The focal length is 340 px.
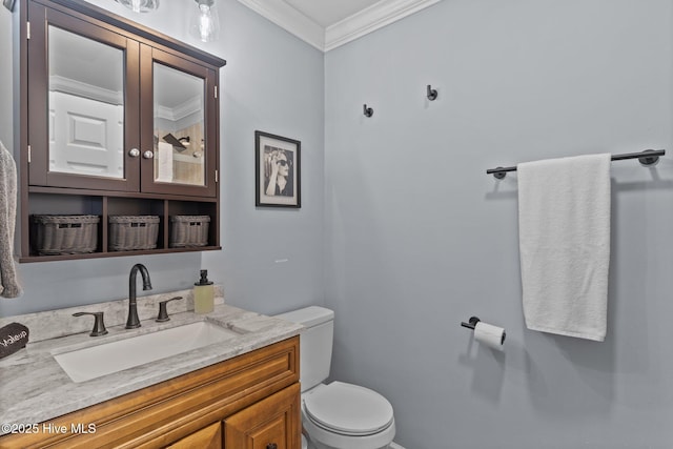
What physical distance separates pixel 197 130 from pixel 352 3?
3.93 ft

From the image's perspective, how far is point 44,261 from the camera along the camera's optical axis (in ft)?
3.38

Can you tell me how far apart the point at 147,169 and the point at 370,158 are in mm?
1187

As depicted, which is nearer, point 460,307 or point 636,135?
point 636,135

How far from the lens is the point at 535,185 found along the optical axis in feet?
4.49

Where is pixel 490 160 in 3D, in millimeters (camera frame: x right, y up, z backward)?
(714, 297, -1562)

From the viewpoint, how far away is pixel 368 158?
200 centimetres

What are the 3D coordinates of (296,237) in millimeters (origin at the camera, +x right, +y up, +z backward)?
(-247, -77, -2053)

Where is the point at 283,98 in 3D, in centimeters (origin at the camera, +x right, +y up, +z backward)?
(-31, 74, -197)

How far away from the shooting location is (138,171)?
1.22 meters

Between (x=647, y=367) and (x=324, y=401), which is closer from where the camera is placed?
(x=647, y=367)

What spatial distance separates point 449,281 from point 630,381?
74 cm

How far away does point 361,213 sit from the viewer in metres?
2.04

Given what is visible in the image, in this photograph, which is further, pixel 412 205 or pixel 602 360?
pixel 412 205

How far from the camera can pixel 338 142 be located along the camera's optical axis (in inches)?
84.8

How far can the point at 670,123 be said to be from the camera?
1177mm

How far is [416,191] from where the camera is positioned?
1805mm

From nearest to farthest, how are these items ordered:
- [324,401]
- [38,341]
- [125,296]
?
1. [38,341]
2. [125,296]
3. [324,401]

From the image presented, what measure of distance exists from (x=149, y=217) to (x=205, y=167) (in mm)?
303

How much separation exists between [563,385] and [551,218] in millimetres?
689

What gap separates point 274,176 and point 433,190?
2.86ft

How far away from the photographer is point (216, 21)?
1.36 m

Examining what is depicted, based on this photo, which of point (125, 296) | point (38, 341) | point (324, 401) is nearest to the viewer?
point (38, 341)
